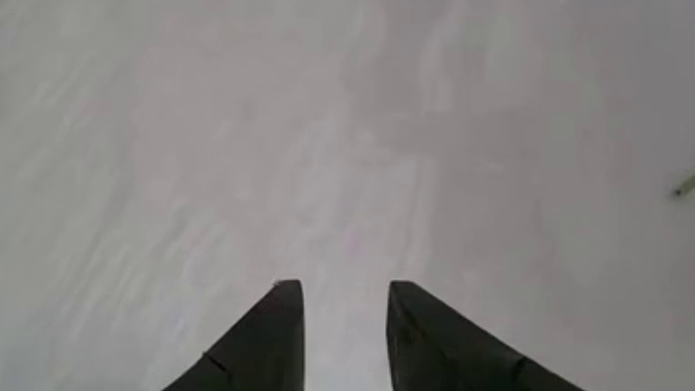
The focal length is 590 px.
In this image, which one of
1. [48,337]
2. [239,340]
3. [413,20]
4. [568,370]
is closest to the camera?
[239,340]

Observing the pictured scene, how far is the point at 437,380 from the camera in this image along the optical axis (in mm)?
79

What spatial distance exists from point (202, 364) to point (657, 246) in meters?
0.278

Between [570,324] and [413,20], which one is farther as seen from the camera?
[413,20]

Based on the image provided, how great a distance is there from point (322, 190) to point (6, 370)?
0.137 metres

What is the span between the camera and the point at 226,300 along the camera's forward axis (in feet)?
0.712

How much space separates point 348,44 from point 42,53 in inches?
5.60

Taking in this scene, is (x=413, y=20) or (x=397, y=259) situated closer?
(x=397, y=259)

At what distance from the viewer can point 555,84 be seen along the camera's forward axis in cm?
32.6

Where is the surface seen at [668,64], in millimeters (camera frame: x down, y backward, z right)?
(-76, -362, 186)

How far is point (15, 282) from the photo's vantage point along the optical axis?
0.645 ft

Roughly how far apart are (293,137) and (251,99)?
26 millimetres

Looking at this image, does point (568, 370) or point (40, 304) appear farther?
point (568, 370)

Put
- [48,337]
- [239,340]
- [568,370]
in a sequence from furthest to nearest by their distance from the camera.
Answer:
[568,370]
[48,337]
[239,340]

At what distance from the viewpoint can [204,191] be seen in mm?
235

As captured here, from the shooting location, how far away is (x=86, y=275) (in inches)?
8.09

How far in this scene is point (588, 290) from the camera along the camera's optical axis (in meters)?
0.269

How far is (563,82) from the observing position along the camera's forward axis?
32.8 centimetres

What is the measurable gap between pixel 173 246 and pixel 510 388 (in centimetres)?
17.5

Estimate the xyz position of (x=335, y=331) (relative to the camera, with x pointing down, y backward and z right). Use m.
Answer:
(0.052, -0.224, -0.005)

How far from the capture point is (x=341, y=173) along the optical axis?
25.9cm

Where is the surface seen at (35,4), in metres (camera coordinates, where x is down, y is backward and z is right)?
(-0.086, -0.253, -0.140)

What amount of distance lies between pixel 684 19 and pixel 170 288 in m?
0.356
